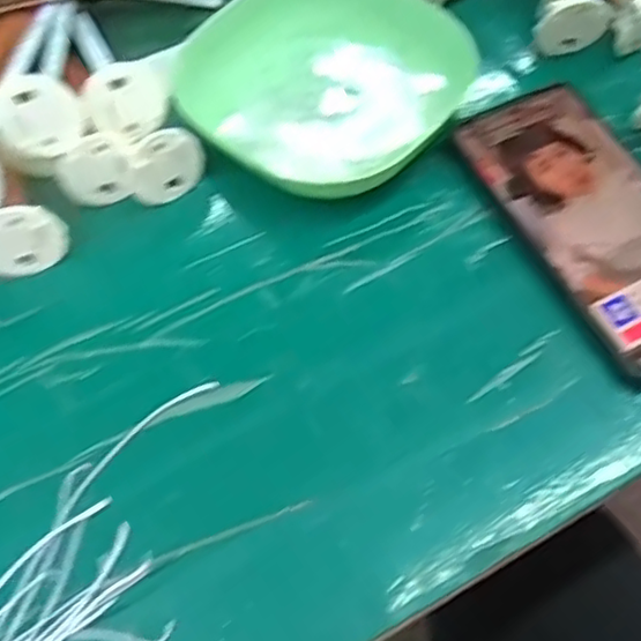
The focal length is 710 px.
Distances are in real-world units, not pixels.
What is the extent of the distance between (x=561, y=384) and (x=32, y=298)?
0.254 metres

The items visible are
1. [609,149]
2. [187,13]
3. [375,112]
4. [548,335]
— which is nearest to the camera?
[548,335]

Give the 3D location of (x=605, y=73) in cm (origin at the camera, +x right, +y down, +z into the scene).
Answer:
(16.4, -14.2, 39.6)

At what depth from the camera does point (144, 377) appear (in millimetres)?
321

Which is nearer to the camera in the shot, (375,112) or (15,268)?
(15,268)

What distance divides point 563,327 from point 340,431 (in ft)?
0.367

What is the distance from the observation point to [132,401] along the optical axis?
1.035ft

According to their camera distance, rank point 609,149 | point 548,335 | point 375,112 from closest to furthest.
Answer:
point 548,335
point 609,149
point 375,112

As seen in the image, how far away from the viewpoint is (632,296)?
0.315 m

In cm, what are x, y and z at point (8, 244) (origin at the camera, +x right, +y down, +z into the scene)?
(-14.2, -3.5, 33.3)

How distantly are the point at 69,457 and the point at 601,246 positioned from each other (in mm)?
256

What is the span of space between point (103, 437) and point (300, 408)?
8.5cm

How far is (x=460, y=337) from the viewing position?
324 millimetres

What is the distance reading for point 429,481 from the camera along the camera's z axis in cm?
29.4

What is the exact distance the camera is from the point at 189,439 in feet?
0.998

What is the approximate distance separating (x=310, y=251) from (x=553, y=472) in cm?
15.4

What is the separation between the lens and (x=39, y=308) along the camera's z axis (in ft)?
1.151

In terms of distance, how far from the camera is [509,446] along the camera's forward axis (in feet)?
0.977

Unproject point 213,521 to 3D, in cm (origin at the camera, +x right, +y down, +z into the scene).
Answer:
(-4.3, 8.1, 29.0)

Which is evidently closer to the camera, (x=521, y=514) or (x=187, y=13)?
(x=521, y=514)

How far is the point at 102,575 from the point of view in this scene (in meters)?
0.280

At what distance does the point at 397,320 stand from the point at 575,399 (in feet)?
0.284
